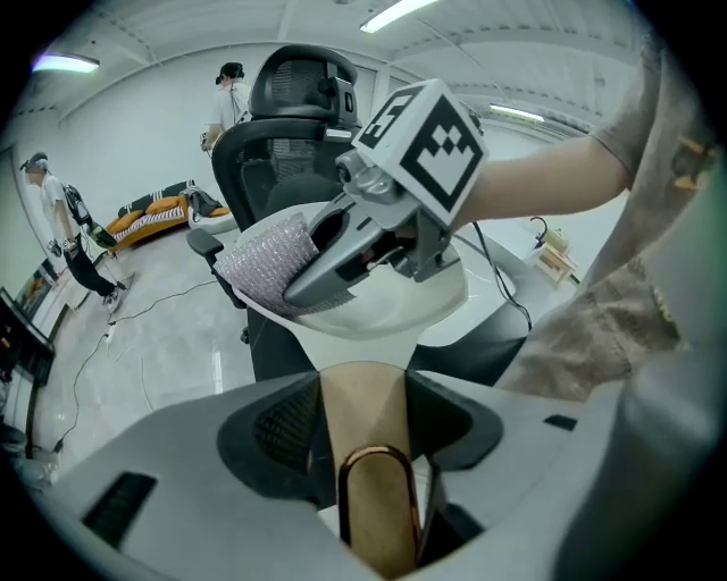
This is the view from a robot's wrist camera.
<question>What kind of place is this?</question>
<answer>It is a white-walled indoor room with a shiny pale floor, an office chair and a sofa.</answer>
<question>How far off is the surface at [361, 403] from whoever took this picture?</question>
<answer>0.077 metres</answer>
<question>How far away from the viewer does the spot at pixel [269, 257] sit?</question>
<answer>0.121 metres</answer>
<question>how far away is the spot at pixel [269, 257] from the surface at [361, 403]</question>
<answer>0.118 metres</answer>
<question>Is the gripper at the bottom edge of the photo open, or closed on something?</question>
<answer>Closed on something</answer>
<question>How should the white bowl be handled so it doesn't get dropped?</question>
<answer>Grip its rim firmly and keep it level.</answer>
